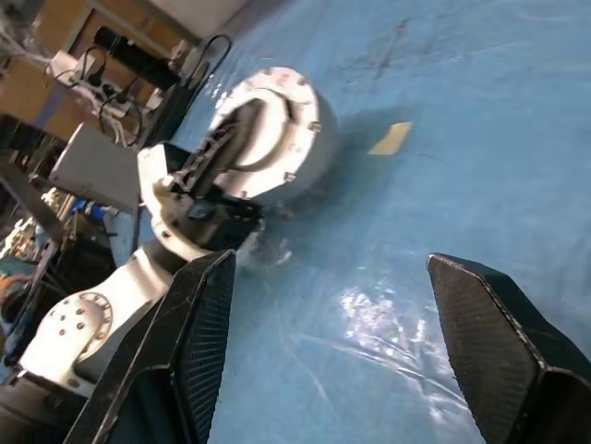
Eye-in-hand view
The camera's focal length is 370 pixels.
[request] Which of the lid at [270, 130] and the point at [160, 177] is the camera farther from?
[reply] The point at [160, 177]
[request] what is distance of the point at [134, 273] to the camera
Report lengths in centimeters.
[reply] 25.2 cm
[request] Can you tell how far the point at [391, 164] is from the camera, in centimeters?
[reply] 22.2 cm
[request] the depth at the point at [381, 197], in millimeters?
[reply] 216 mm
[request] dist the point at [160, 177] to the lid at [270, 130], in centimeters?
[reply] 9.8 cm
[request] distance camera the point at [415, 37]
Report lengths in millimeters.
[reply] 261 mm
